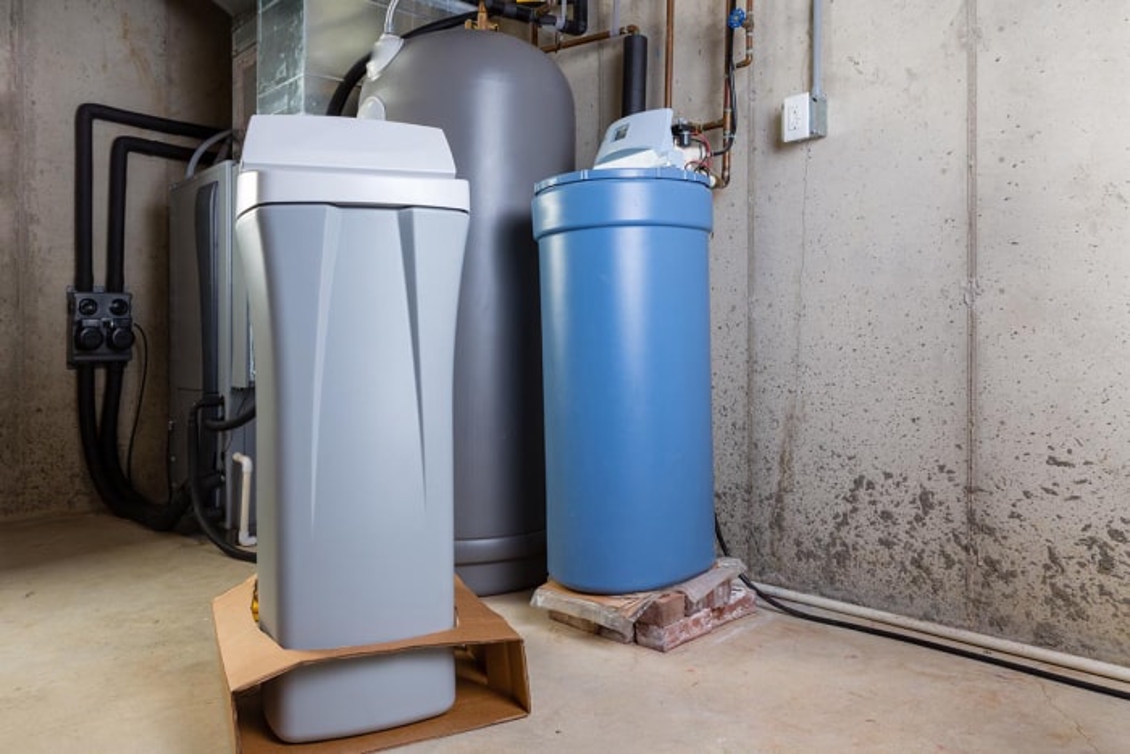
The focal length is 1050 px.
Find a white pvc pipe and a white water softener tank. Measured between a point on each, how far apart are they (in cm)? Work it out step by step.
White pvc pipe: at (244, 499), depth ≈ 293.5 cm
White water softener tank: at (352, 410), depth ≈ 184.2 cm
Gap across the image ≈ 59.6 cm
Depth gap = 293.5 − 184.2 = 109.3 cm
Distance = √(gap across the image² + depth gap²) = √(59.6² + 109.3²) = 124.5 cm
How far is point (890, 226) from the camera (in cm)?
235.6
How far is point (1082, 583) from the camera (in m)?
2.13
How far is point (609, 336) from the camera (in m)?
2.25
